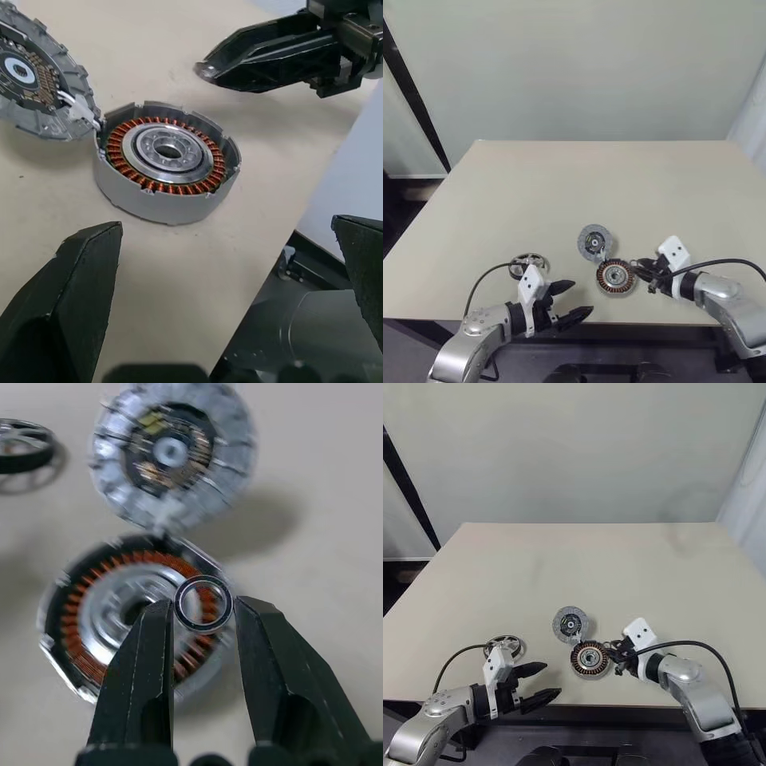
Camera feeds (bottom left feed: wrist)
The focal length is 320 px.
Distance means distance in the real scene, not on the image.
the spot at pixel (94, 606) → the spot at pixel (180, 558) length ... 0.05 metres
camera range to the spot at pixel (233, 446) ... 0.17 metres
the spot at pixel (94, 606) distance to camera ... 0.15 metres
